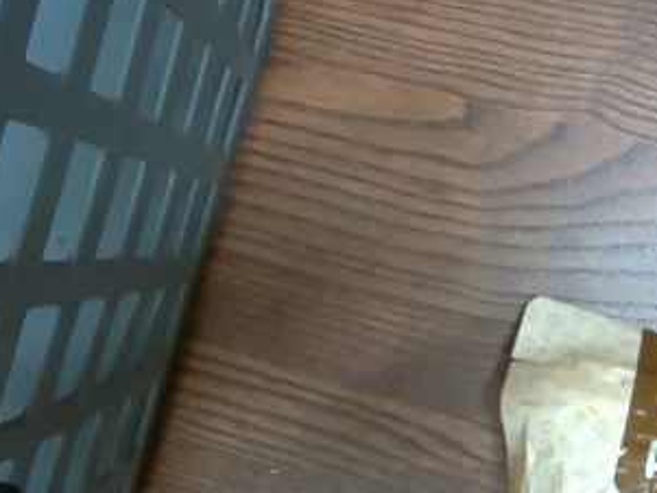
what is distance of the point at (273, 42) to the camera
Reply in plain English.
The point at (273, 42) appears at a camera distance of 295 millimeters.
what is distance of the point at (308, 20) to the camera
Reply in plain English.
The point at (308, 20) appears at a camera distance of 292 millimeters.
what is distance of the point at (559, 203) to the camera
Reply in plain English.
The point at (559, 203) appears at a camera distance of 268 millimeters.
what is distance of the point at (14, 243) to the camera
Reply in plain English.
The point at (14, 243) appears at a camera distance of 149 millimeters.
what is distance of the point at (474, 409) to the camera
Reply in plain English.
The point at (474, 409) appears at a camera distance of 272 millimeters.
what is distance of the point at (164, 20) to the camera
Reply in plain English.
The point at (164, 20) appears at a camera distance of 188 millimeters.
